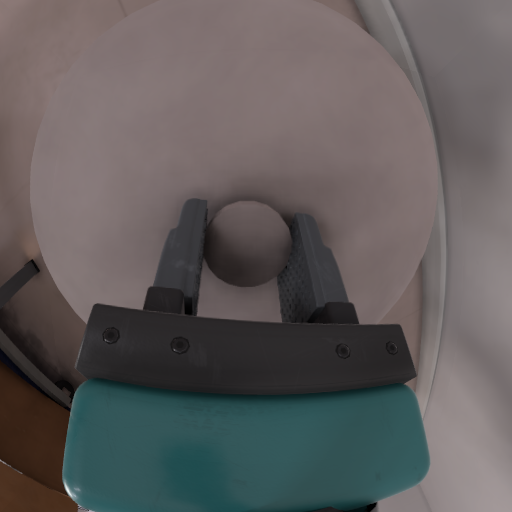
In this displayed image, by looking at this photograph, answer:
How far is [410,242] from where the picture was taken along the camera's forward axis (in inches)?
6.58

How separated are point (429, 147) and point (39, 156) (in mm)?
252

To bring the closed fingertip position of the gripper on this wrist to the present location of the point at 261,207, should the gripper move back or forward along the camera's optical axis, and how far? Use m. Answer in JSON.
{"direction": "back", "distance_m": 0.021}

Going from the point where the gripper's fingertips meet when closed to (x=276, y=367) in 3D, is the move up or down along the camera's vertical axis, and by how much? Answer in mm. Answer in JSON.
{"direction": "down", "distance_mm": 37}

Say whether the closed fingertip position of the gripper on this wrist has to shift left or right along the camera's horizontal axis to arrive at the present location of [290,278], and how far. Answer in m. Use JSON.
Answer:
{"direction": "right", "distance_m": 0.021}

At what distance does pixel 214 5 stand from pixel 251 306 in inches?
7.10

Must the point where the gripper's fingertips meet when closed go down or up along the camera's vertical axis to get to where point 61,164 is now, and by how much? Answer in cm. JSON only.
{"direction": "up", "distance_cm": 4.3}

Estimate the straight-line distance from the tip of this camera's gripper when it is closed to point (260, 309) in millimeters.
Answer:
57

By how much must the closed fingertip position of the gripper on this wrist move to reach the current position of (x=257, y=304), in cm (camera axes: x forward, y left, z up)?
(3.3, -0.6, -4.1)

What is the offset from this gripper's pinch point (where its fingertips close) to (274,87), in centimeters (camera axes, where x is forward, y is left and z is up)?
(-1.7, -1.5, 7.4)

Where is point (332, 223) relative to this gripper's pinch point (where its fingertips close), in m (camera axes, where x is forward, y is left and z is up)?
(0.016, -0.049, 0.009)

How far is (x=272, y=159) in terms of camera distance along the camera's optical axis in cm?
12.8

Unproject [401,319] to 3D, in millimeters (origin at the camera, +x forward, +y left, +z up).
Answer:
(732, -459, -201)

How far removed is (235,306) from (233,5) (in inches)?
7.02

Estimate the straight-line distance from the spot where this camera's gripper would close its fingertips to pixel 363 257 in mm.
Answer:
81

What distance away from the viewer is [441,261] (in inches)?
21.54

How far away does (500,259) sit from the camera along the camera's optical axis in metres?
0.346

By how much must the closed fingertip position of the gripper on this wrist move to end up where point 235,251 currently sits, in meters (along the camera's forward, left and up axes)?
(-0.016, 0.004, -0.008)

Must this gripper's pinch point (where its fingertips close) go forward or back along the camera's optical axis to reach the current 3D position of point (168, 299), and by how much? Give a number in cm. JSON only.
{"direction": "back", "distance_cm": 5.7}

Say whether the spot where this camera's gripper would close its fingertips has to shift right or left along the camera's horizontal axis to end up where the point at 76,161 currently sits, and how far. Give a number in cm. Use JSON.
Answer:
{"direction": "left", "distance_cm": 9.6}
